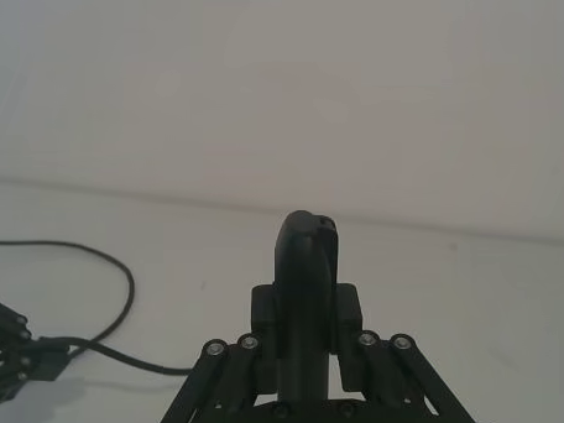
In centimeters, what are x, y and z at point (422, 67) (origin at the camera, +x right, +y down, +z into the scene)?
(15.2, -15.6, 52.1)

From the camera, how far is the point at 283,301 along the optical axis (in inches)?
6.09

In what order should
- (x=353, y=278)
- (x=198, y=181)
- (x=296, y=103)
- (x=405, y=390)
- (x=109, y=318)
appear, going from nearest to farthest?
(x=405, y=390), (x=109, y=318), (x=353, y=278), (x=296, y=103), (x=198, y=181)

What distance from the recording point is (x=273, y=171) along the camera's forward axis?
24.35 inches

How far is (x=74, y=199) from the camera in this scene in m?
0.621

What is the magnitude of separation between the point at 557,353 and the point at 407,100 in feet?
0.962

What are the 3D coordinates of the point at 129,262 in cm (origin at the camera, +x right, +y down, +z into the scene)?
(-16.1, 5.4, 51.4)

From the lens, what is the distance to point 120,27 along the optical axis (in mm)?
564

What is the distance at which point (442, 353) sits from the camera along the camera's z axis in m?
0.426

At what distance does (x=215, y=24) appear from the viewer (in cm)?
53.9

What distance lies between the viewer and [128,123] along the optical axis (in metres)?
0.623

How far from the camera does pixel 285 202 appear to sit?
634 mm

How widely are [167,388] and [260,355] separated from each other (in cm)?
27.0

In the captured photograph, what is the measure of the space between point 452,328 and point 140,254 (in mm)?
325

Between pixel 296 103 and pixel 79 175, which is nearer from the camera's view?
pixel 296 103

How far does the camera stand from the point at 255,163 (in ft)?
2.029

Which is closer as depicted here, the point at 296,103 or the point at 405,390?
the point at 405,390

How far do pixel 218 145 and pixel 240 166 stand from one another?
0.127 ft

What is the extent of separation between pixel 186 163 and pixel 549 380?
0.466m

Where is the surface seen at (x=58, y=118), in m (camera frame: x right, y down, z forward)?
(-0.296, -0.124, 0.640)

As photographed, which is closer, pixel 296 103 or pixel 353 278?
pixel 353 278

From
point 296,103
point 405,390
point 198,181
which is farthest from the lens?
point 198,181

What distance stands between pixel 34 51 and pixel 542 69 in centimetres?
59.2
